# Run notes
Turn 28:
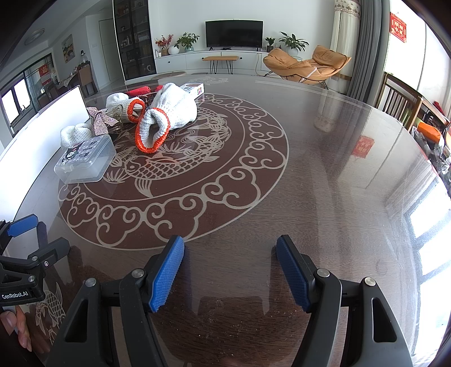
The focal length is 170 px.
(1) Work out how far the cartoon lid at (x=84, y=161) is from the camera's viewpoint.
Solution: 145 millimetres
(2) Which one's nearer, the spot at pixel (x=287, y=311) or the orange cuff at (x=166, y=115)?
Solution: the spot at pixel (x=287, y=311)
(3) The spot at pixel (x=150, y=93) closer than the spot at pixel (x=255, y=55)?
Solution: yes
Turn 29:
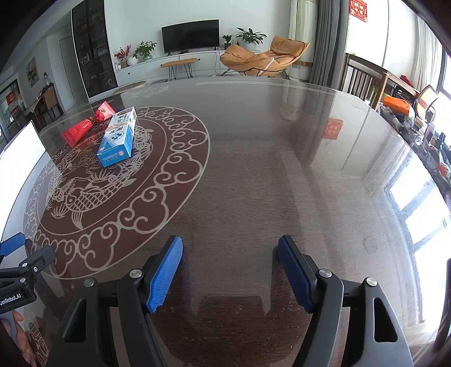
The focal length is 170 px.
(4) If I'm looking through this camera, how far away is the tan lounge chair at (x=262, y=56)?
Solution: 1160 millimetres
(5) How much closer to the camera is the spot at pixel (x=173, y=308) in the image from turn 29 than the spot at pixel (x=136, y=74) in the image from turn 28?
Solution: 2305 millimetres
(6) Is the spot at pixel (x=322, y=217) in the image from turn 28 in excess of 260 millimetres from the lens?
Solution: no
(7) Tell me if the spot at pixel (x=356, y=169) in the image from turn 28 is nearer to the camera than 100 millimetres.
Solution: no
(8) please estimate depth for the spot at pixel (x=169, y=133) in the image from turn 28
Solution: 220 millimetres
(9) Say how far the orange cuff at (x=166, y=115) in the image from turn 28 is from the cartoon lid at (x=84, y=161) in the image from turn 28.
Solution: 111 millimetres
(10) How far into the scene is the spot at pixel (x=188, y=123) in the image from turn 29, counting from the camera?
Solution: 233 millimetres
